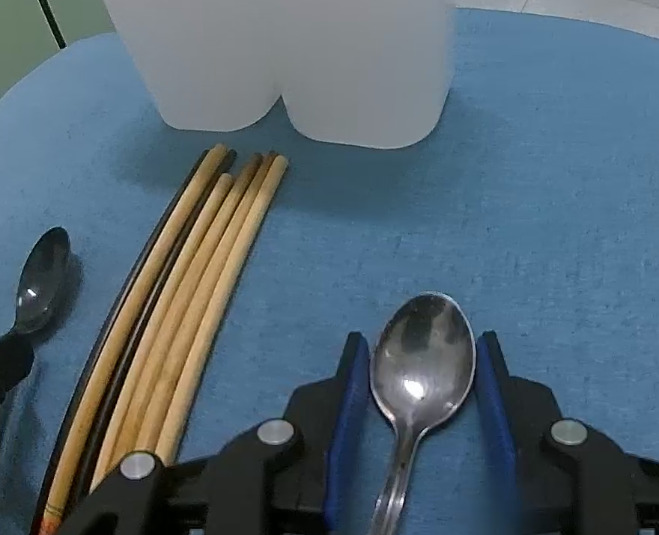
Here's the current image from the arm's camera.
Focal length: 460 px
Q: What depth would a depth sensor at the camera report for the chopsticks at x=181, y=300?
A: 0.158 meters
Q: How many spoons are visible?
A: There are two spoons.
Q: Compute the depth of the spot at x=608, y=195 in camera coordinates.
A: 0.152 meters
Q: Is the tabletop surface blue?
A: Yes, it's blue.
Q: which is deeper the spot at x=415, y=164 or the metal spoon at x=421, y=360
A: the spot at x=415, y=164
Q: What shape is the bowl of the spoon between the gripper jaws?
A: It is oval.
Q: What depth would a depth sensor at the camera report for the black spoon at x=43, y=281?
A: 0.147 meters
